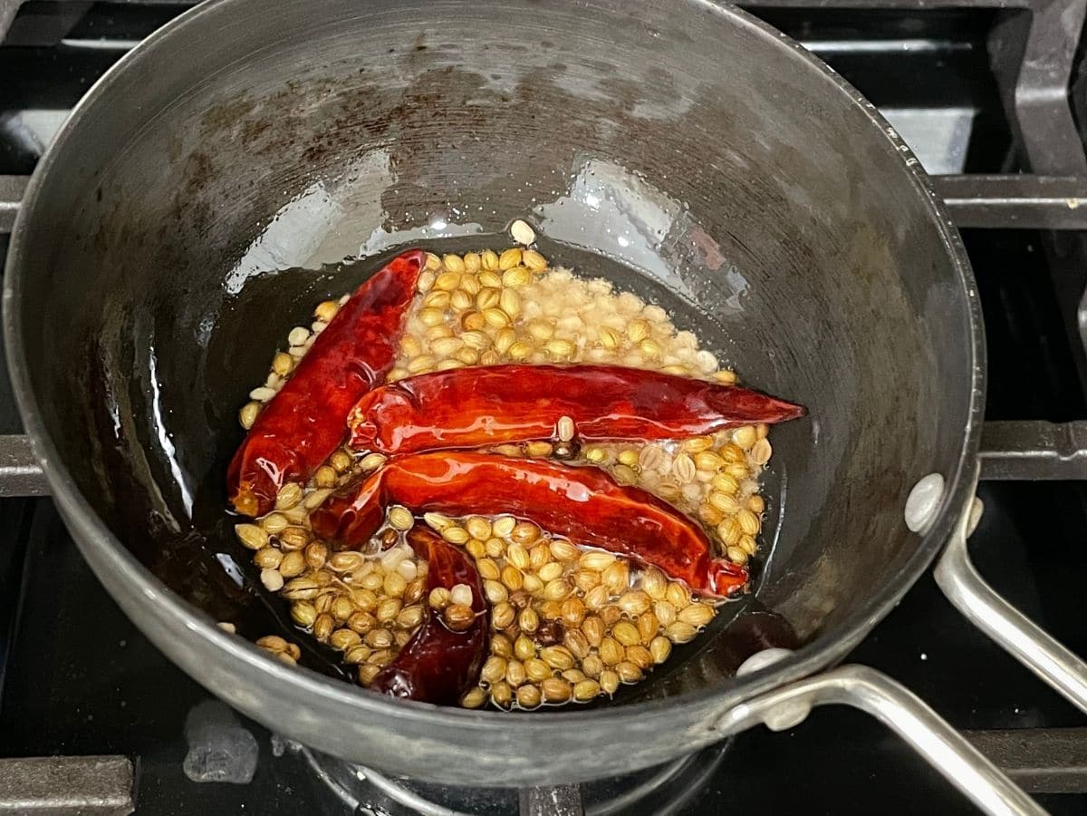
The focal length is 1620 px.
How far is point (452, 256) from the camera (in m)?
0.305
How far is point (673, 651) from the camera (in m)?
0.268
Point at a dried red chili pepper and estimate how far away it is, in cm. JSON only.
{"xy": [543, 407], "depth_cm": 28.0}
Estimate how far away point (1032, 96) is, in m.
0.313
